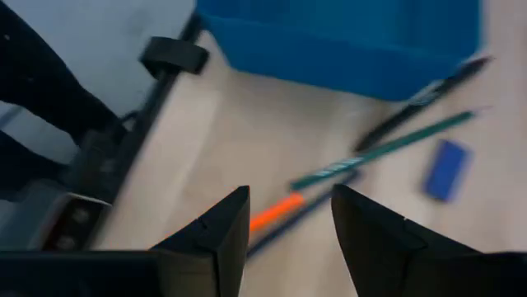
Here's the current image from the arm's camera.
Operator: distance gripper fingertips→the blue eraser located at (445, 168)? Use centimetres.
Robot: 15.2
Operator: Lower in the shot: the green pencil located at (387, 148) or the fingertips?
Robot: the fingertips
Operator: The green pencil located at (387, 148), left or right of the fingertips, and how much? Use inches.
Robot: 3.4 to the right
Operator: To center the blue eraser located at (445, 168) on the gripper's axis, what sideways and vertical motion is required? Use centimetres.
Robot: 12.4 to the right; 2.7 down
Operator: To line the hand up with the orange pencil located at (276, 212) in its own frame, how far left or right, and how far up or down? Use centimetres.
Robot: 0.3 to the left; 5.6 down
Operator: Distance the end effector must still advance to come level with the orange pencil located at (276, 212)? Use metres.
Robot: 0.071
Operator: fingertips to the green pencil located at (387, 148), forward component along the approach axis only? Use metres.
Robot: 0.100
